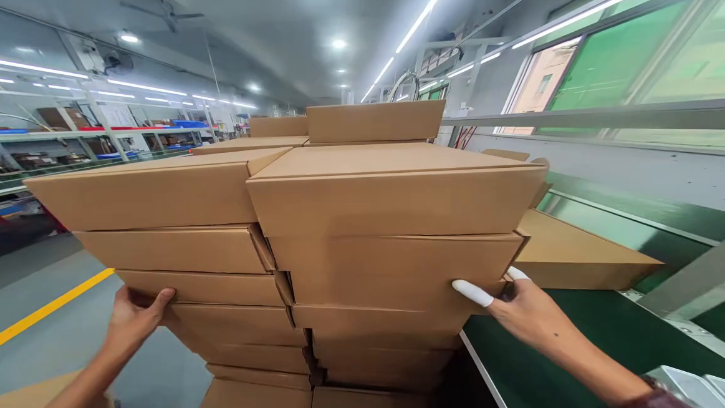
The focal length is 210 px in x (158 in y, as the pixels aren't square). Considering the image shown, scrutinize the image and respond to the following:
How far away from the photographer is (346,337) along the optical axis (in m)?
0.42

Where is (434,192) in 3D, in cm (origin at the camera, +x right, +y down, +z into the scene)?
(7.0, -1.5, 23.2)

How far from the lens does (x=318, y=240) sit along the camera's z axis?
26.8 cm

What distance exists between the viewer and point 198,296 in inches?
12.33

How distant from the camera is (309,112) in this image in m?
0.45

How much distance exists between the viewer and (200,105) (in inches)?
121.45

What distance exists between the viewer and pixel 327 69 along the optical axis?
7780 mm

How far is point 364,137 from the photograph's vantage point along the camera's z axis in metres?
0.50

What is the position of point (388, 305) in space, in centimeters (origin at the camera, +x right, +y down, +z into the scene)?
(3.9, 22.1, 35.6)

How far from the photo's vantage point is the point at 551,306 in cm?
29.1

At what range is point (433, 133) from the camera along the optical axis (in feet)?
1.73

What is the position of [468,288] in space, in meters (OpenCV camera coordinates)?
(0.134, 0.148, 0.307)
